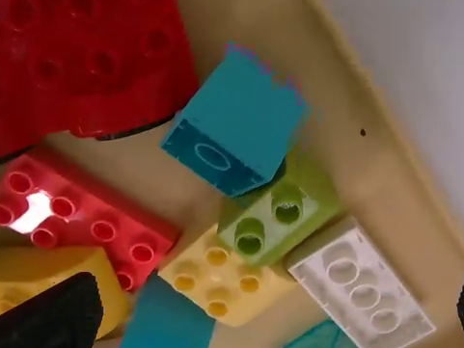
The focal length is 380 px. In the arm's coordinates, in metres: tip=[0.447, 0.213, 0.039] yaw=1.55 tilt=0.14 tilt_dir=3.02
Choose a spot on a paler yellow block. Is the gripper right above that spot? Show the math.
Paler yellow block: at (233, 291)
Where the gripper would land: (279, 238)
Gap right in the picture ≈ -0.016 m
Gap up in the picture ≈ -0.029 m
Picture right, in the arm's axes = (cos(yaw), sin(yaw)) = (cos(1.55), sin(1.55)) = (0.021, 1.000)
Picture up, in the arm's axes = (-sin(yaw), cos(yaw)) = (-1.000, 0.021)
Move = gap right · picture right + gap up · picture up = -0.016 · (0.021, 1.000) + (-0.029) · (-1.000, 0.021) = (0.029, -0.017) m
Goal = tip + move = (0.447, 0.213) + (0.029, -0.017) = (0.476, 0.196) m
Distance to move = √(0.029² + (-0.017)²) = 0.034 m
Lined up (within 0.02 m)? 0.034 ≥ 0.02, so no
